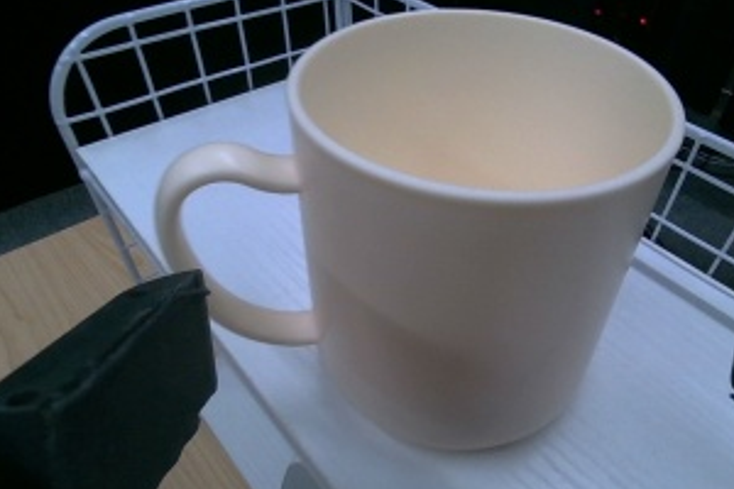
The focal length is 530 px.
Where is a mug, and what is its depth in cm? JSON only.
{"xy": [488, 128], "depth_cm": 15.4}
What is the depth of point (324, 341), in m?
0.139
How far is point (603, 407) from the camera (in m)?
0.156
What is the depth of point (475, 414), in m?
0.125
